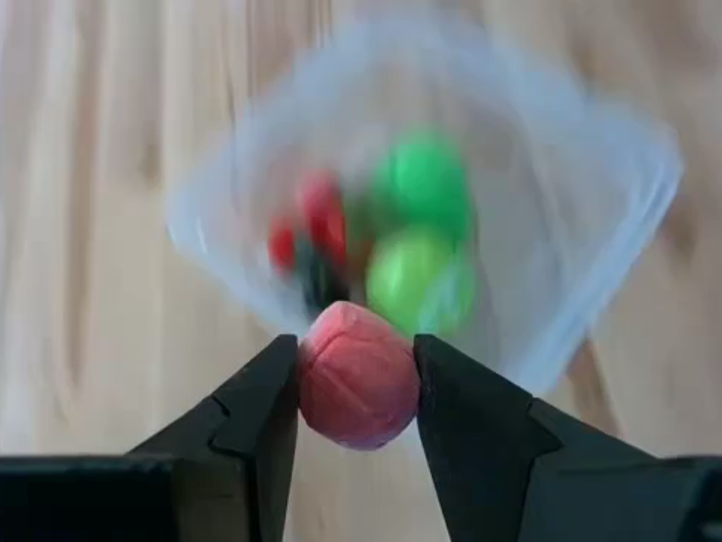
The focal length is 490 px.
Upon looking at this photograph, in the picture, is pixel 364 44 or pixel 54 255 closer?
pixel 54 255

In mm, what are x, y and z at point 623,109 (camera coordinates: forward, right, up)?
(311, 159, 99)

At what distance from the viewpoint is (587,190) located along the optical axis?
0.29m

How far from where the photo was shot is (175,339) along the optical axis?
26.0 cm

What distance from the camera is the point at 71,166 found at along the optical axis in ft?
0.96

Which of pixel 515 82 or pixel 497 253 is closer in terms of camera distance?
pixel 497 253

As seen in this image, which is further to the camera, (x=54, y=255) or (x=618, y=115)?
(x=618, y=115)

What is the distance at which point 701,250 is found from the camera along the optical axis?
0.28m

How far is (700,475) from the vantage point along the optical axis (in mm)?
39

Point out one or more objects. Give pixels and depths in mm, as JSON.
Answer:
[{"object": "red berry", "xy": [357, 375], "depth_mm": 95}]

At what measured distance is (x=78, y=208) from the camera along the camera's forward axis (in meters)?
0.28

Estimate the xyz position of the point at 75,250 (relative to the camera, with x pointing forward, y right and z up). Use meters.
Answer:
(0.275, -0.169, 0.012)

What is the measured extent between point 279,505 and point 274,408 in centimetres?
1.9

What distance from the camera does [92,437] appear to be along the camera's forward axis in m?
0.24

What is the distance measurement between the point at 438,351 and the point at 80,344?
0.775 ft

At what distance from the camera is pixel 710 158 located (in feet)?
0.98

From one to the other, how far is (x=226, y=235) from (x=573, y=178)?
0.670ft

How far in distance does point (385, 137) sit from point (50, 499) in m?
0.29
